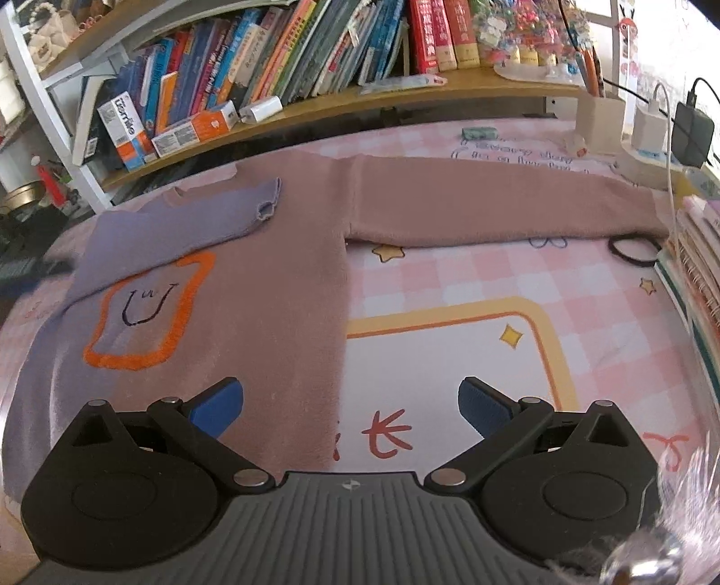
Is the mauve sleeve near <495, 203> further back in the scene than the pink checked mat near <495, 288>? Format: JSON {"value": true}
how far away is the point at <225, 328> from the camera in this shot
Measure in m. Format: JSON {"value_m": 0.228}
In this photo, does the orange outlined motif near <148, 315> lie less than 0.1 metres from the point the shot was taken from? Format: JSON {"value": false}
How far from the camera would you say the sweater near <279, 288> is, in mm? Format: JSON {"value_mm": 241}
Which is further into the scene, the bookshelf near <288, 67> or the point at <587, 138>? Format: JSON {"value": "bookshelf near <288, 67>"}
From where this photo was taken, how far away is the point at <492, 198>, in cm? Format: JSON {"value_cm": 25.9}
